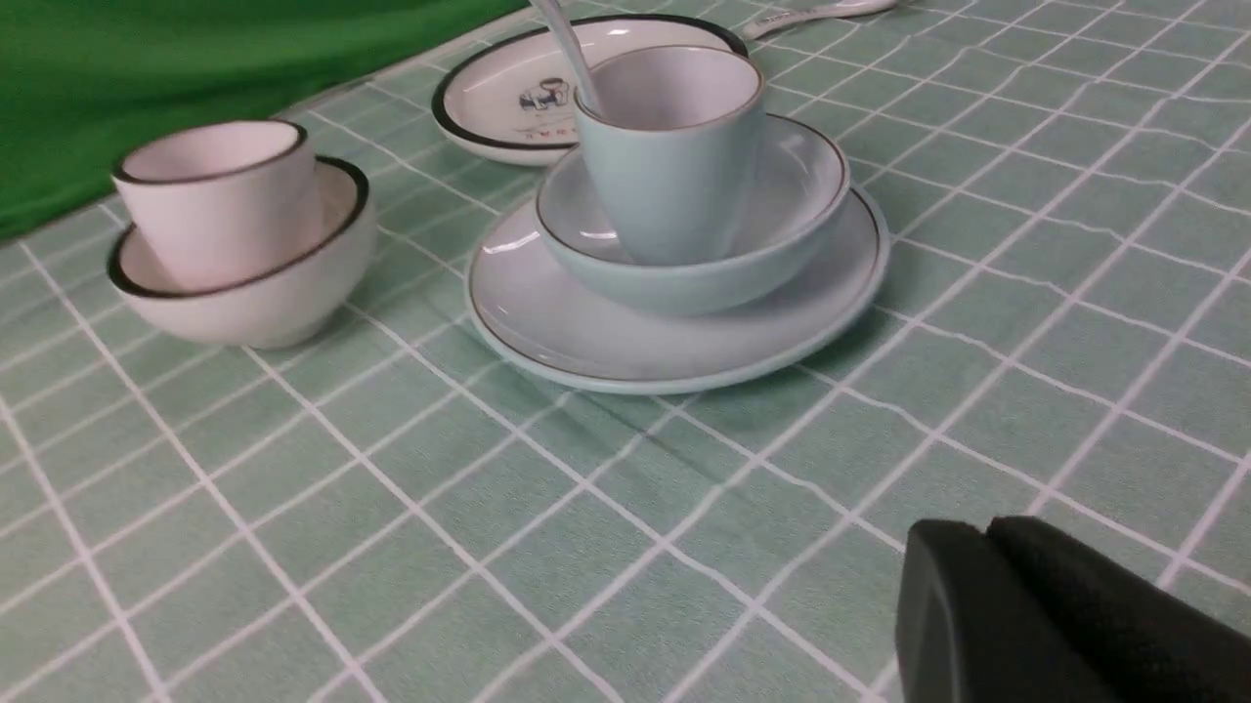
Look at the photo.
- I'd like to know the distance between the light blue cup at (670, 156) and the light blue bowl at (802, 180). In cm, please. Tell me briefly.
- My estimate is 8.2 cm.
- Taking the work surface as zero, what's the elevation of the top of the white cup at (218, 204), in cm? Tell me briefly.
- It reaches 9.0 cm.
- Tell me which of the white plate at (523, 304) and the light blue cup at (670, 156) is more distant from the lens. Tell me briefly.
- The white plate is deeper.
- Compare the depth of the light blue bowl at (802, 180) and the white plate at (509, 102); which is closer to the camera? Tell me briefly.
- That would be the light blue bowl.
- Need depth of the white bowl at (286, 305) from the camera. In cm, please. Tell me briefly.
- About 35.7 cm from the camera.
